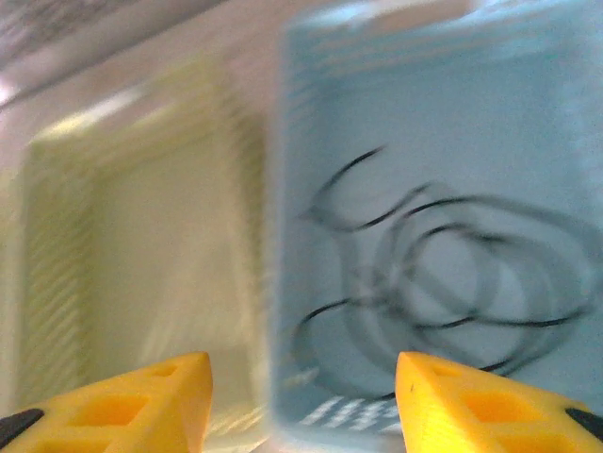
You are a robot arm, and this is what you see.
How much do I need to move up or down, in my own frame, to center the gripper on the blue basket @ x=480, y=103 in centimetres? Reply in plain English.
Estimate: 3.6 centimetres up.
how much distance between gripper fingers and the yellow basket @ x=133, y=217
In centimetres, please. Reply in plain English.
34.1 centimetres away.
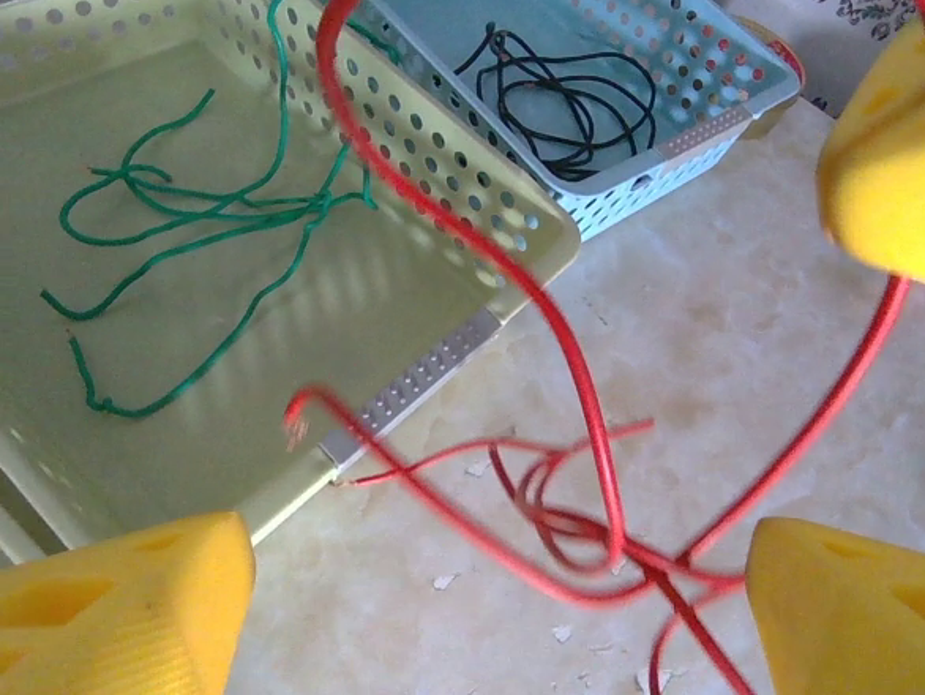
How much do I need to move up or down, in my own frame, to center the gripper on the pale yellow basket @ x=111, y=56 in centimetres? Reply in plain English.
Estimate: 5.4 centimetres up.
